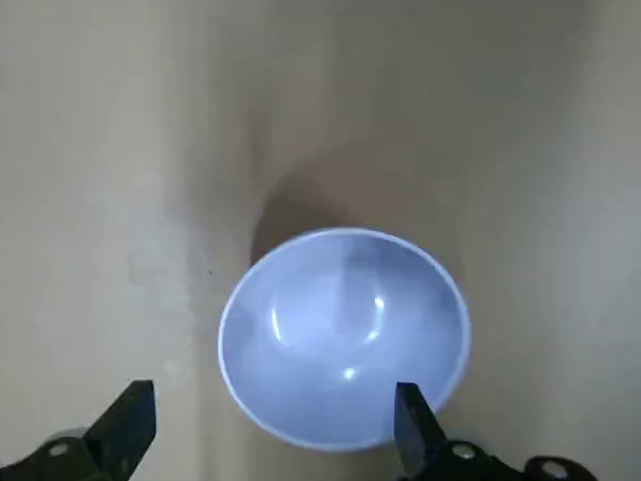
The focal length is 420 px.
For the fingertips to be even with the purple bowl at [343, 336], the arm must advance 12.2 cm.
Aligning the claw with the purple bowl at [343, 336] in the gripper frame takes 3.5 cm right and 2.0 cm down.
